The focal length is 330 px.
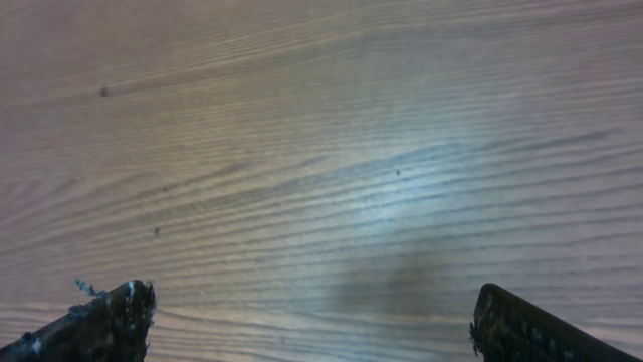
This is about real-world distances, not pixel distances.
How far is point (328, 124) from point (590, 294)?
0.690 ft

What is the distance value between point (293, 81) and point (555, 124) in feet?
0.66

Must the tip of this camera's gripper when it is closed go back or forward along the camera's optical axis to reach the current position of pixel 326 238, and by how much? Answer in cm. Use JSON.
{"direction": "forward", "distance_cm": 15.6}

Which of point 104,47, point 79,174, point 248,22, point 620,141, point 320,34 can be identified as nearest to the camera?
point 620,141

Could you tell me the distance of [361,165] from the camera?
25.4cm

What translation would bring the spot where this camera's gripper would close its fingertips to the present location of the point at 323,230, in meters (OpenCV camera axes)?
(0.004, 0.005, 0.158)

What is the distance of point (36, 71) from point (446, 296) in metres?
0.48

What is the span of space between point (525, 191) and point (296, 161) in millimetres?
168

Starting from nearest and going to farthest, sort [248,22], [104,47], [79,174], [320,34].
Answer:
[320,34], [248,22], [79,174], [104,47]

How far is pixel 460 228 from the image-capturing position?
8.97 inches

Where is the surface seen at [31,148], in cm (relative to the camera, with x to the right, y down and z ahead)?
(-31.1, -3.3, 34.9)

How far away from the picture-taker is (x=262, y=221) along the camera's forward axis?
10.49 inches

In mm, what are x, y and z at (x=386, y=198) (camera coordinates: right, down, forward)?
(51, 15, 245)

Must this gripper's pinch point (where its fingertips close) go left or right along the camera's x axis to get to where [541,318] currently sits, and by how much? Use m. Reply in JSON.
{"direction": "right", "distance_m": 0.049}

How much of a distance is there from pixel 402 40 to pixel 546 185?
0.15 meters

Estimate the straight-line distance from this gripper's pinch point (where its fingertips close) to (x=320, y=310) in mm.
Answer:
161

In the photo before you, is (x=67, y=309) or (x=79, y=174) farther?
(x=79, y=174)

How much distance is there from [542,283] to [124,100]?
1.283ft

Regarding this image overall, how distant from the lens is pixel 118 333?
7.6cm

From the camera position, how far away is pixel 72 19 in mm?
368

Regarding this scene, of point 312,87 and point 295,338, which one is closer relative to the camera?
point 295,338

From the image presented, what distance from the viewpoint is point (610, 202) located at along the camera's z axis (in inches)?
8.19

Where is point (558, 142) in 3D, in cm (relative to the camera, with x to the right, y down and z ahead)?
(16.4, -2.5, 22.2)

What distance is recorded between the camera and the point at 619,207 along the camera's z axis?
206mm

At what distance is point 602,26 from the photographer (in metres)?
0.23

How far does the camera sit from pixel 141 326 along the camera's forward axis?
0.09m

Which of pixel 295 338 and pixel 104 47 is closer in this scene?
pixel 295 338
